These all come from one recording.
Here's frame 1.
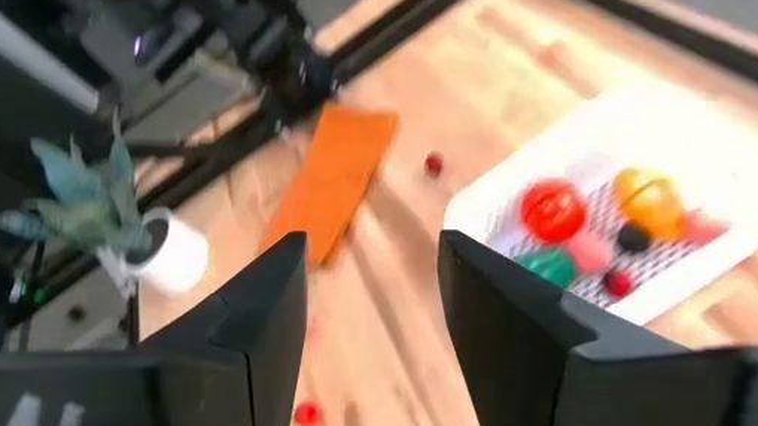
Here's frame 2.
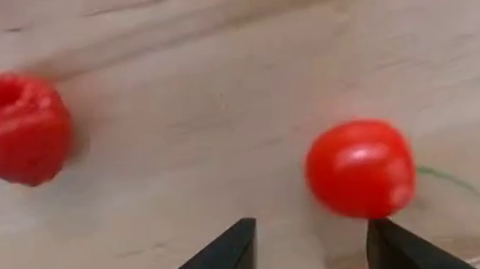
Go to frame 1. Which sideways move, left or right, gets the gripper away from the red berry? left
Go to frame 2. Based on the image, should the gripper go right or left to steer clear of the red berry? right
